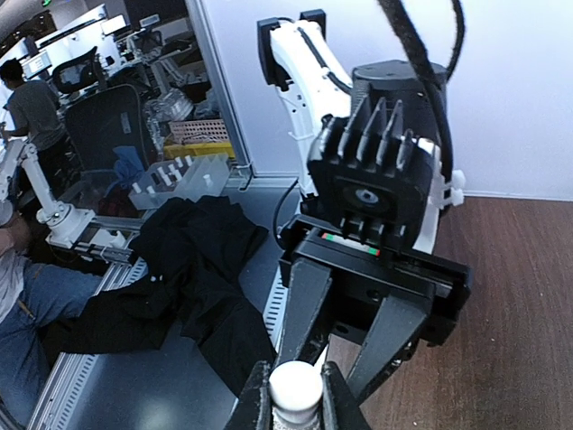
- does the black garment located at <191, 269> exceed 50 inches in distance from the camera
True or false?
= false
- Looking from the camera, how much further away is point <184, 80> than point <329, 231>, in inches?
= 38.7
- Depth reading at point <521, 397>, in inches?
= 12.8
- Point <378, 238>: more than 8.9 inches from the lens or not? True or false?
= false
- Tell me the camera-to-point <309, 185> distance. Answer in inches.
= 20.2
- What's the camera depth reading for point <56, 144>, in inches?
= 70.0
